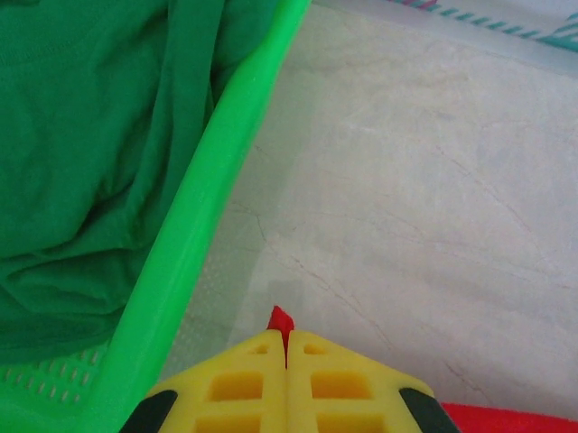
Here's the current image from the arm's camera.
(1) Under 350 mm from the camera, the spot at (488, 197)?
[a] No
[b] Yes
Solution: b
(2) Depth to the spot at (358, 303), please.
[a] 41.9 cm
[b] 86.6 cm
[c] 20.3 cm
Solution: c
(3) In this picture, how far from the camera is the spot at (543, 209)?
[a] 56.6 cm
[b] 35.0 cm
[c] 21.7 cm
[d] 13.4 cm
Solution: c
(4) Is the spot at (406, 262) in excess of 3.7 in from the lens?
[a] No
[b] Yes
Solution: b
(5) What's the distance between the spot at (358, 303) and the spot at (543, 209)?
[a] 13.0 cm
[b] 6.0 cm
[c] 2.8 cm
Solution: a
